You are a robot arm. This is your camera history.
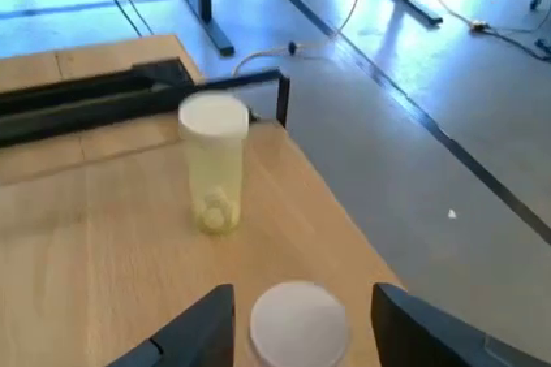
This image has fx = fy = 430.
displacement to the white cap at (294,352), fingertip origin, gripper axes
0.5 cm left, 1.0 cm down, 0.8 cm back.
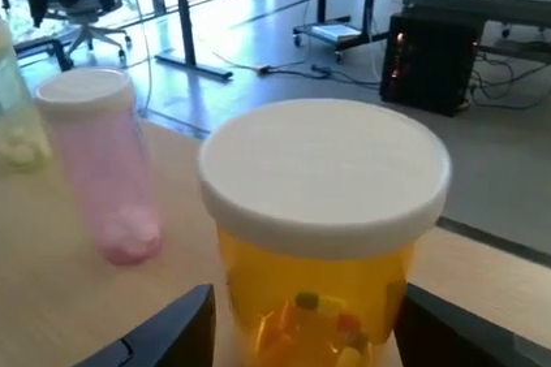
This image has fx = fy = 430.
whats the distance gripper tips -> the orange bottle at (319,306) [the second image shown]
3.3 cm.
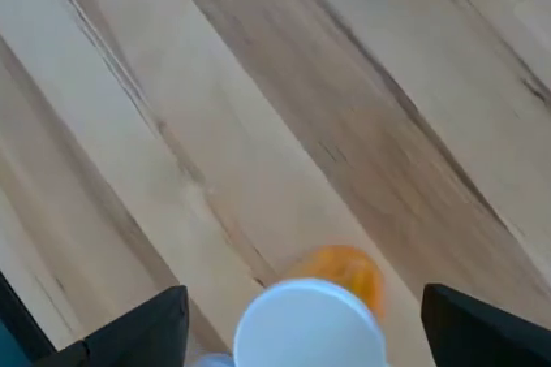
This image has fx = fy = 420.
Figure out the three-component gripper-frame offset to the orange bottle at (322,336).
0.4 cm right, 1.5 cm down, 0.7 cm forward.
